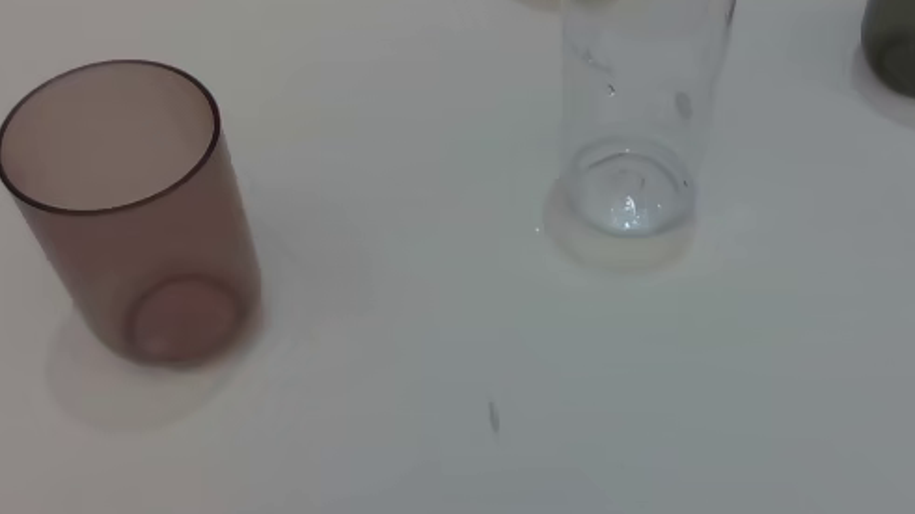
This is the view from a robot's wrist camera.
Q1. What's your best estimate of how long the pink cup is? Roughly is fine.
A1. About 112 mm.

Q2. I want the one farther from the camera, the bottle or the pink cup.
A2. The bottle.

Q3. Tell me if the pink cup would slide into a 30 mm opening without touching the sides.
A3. Nope.

